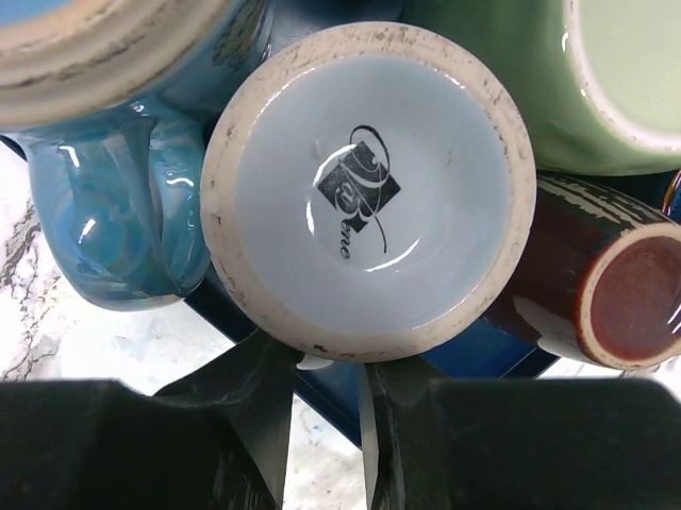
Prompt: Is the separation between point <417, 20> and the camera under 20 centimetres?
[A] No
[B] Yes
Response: [B]

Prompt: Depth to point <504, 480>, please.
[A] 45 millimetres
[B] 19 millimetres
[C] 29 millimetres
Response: [C]

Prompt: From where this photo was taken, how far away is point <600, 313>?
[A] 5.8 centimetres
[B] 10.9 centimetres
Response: [B]

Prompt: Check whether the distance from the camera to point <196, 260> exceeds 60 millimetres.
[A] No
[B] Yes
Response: [B]

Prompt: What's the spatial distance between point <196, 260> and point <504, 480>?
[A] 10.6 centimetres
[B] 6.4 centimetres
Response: [A]

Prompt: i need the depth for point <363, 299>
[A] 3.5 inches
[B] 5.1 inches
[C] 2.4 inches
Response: [A]

